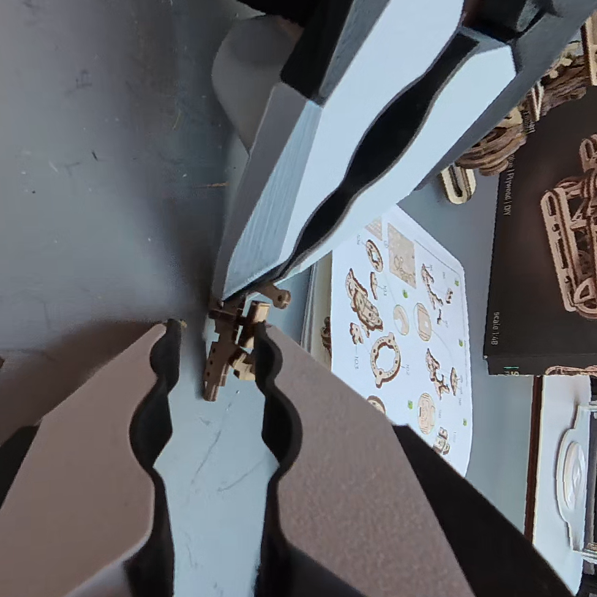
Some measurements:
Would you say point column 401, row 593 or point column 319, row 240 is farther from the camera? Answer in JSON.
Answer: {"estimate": "point column 319, row 240"}
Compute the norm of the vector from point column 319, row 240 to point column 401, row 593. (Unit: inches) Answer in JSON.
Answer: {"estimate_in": 4.2}
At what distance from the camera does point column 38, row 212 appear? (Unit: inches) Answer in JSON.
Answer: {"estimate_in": 4.9}
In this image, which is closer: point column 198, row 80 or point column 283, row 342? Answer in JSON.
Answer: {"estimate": "point column 283, row 342"}
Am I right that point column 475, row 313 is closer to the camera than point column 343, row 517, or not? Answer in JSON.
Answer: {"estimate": false}
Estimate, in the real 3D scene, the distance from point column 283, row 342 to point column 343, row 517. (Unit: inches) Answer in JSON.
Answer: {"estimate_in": 2.1}
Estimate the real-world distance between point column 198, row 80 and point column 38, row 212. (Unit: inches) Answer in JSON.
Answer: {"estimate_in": 3.1}
